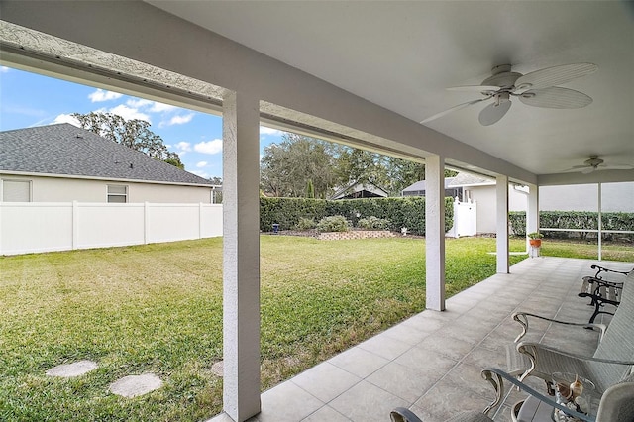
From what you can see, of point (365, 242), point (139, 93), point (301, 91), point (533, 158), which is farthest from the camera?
point (365, 242)

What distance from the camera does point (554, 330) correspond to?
3811 millimetres

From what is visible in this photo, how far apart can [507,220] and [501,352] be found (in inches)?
204

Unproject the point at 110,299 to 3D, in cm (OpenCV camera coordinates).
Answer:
(-359, 154, 499)

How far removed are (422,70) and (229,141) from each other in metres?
1.79

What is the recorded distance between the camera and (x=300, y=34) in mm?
2002

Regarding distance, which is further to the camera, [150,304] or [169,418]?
[150,304]

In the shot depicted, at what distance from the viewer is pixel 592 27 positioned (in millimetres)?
1936

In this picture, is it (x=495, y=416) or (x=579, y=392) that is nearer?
(x=579, y=392)

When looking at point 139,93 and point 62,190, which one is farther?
point 62,190

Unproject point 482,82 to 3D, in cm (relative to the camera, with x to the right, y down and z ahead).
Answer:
(147, -114, 255)

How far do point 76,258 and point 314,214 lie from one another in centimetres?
1035

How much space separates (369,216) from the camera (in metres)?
15.6

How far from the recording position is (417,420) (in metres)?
1.28

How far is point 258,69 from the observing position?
2.24 m

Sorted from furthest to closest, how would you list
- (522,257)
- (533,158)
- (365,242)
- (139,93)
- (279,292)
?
(365,242), (522,257), (533,158), (279,292), (139,93)

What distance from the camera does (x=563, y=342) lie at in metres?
3.48

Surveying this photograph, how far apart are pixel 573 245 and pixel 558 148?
9.01 metres

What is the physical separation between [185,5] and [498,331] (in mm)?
4687

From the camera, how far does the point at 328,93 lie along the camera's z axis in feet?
9.18

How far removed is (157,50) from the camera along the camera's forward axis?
5.71 feet

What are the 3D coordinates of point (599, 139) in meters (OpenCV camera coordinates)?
(5.05, -1.28, 5.12)

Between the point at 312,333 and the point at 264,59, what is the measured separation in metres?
3.35
